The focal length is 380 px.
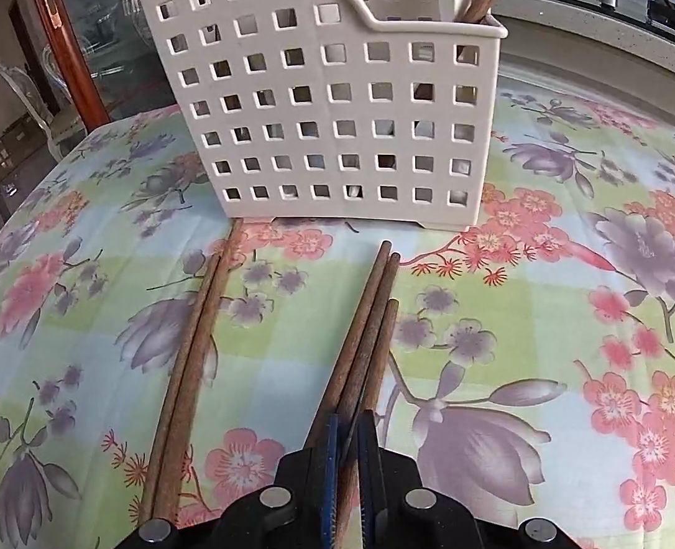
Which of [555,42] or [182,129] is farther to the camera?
[555,42]

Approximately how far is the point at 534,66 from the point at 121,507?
664 mm

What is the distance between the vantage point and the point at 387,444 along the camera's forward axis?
126 millimetres

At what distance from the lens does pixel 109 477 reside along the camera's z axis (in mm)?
126

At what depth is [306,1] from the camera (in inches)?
4.67

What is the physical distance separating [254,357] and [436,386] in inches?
3.01

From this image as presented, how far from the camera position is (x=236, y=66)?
145mm

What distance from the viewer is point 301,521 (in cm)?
6.6

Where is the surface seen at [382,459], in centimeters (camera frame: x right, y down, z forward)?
(1.2, 4.8, 9.1)

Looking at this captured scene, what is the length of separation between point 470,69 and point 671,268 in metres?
0.164

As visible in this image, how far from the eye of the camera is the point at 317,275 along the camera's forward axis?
0.609 ft

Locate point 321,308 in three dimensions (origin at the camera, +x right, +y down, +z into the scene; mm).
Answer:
(-7, 15, 171)

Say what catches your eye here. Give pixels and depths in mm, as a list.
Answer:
- floral tablecloth (562,323): 149 mm
- caddy (344,125): 162 mm

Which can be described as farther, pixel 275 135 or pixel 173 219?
pixel 173 219

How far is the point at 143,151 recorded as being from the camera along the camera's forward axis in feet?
1.109

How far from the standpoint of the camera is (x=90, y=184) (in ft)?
1.050

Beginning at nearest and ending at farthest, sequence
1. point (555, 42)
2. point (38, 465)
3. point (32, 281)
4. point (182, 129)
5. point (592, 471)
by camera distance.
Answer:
point (592, 471)
point (38, 465)
point (32, 281)
point (182, 129)
point (555, 42)

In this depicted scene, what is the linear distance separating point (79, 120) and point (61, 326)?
238.1 cm
